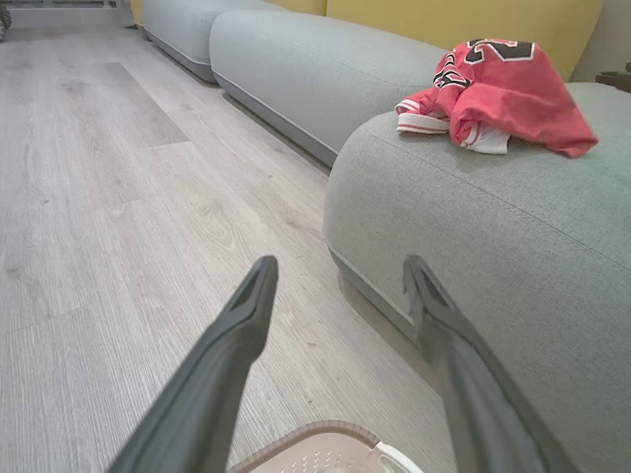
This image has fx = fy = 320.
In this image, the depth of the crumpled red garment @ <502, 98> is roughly 13.7 in.
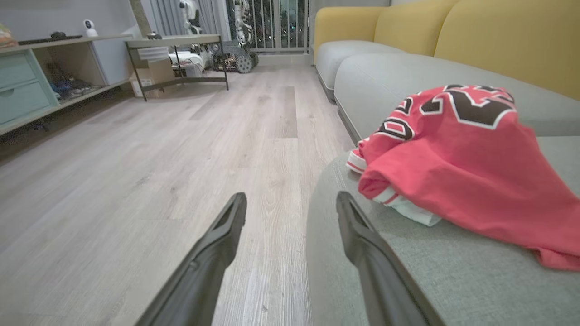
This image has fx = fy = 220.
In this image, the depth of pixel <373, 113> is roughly 32.2 in.
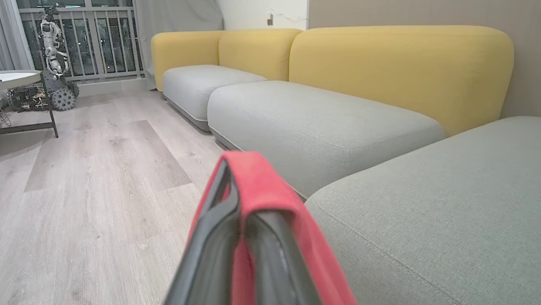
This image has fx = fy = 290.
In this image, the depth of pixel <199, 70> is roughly 93.0 in.
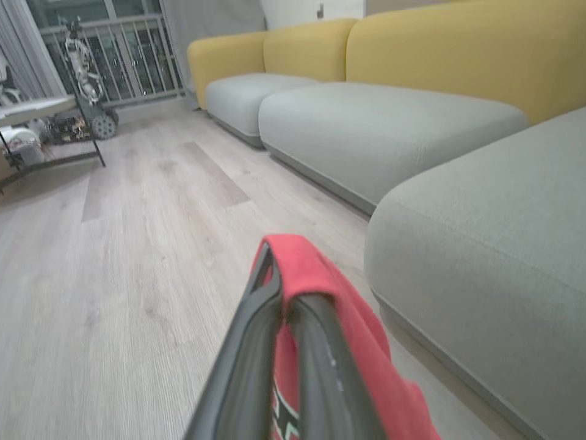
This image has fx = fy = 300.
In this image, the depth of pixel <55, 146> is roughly 107.5 in.
